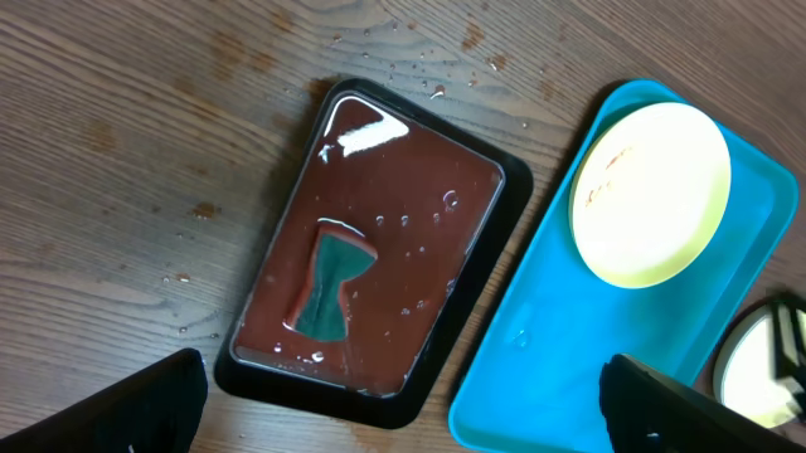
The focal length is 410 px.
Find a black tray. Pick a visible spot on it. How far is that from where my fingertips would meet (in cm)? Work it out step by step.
Where the fingertips would meet: at (400, 372), depth ~ 9.5 cm
Black tray: at (504, 227), depth ~ 37.6 cm
Ahead = object depth - fingertip depth = 37.6 - 9.5 = 28.1 cm
Right of the fingertips ~ 9.2 cm
Down from the fingertips ~ -3.4 cm
Straight-line distance = sqrt(ahead**2 + right**2 + down**2) = sqrt(28.1**2 + 9.2**2 + (-3.4)**2) = 29.8 cm
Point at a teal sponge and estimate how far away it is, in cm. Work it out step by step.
Location: (330, 290)
Edge pixels: (314, 338), (351, 230)
Apparent span = sqrt((351 - 314)**2 + (338 - 230)**2) = 114 px
Actual span ~ 10.6 cm
Depth = focal length * actual span / apparent span = 410 * 10.6 / 114 = 38.1 cm
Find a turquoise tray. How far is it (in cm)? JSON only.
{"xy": [630, 340], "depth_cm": 47.5}
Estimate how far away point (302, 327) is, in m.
0.37
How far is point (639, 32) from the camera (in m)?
0.38
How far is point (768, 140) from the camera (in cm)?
45.3
